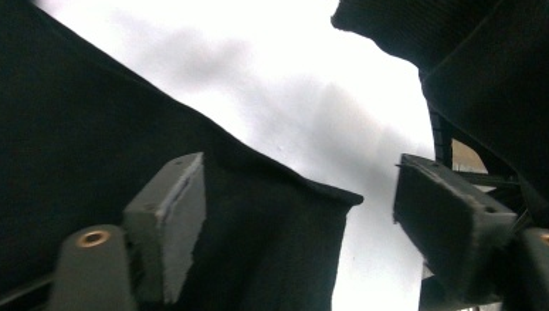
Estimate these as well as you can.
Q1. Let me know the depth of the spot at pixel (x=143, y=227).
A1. 69 millimetres

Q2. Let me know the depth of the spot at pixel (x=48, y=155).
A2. 133 millimetres

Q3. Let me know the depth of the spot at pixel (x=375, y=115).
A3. 256 millimetres

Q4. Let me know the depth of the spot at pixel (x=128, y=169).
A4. 145 millimetres

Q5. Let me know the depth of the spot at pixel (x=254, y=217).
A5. 160 millimetres

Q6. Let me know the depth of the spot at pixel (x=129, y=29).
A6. 185 millimetres

